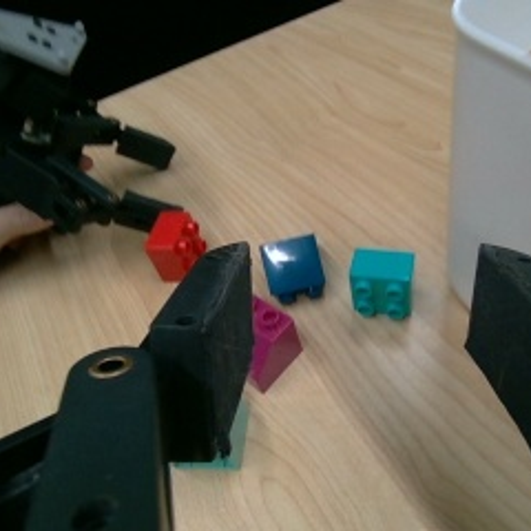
Q1. What distance is the magenta block at (277, 348) from the camera at?
A1. Approx. 234 mm.

Q2. Check whether the teal block at (381, 266) measures more than 14 mm from side to side. Reply YES or NO.
A2. YES.

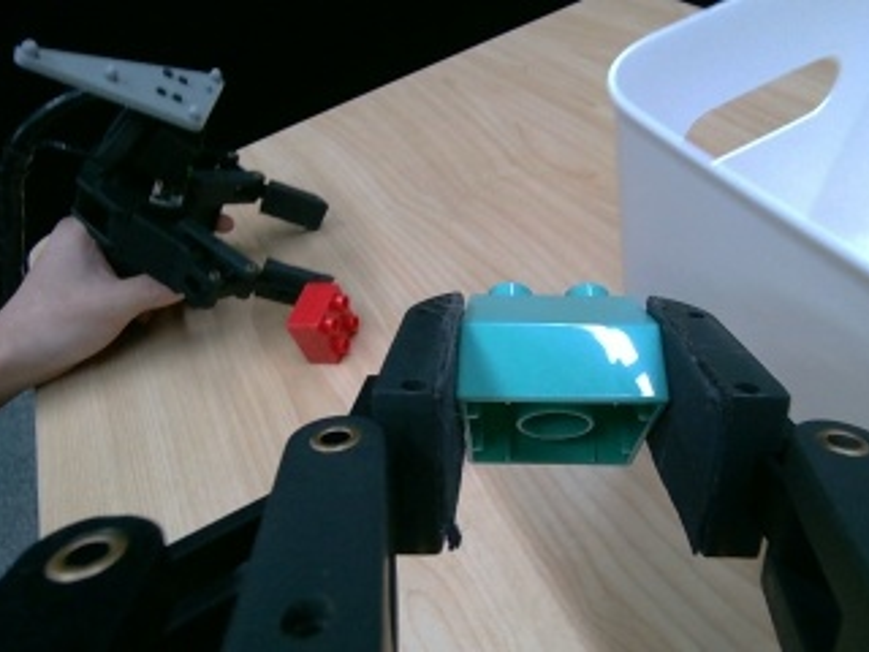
Q3. What distance is the red block from the camera at?
A3. Approx. 302 mm.

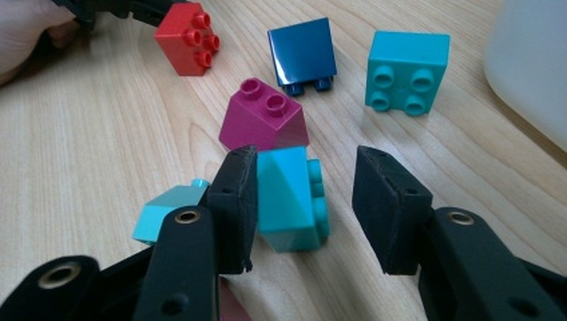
Q4. What distance is the teal brick at (408, 56) from the camera at?
A4. Approx. 122 mm.

